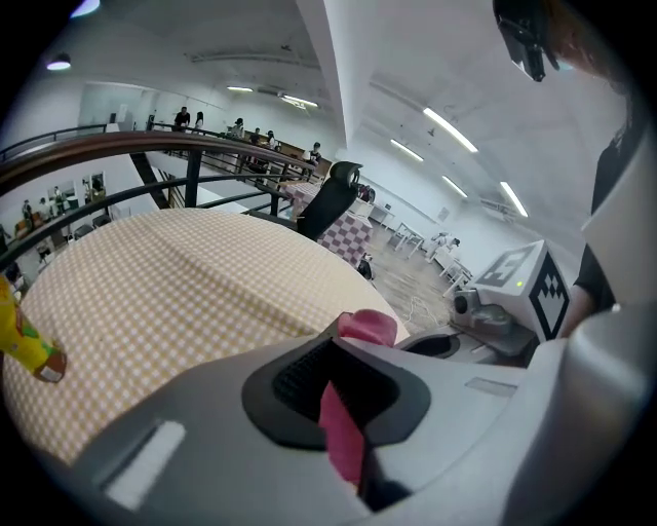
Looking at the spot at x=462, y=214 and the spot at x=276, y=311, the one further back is the spot at x=462, y=214.
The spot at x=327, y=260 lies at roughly 0.55 m from the camera.
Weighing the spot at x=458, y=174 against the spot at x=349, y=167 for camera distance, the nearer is the spot at x=349, y=167.
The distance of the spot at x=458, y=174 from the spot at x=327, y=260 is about 7.24 m.
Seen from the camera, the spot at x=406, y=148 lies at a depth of 4.38 m.
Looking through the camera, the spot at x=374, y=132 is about 4.68 m away.
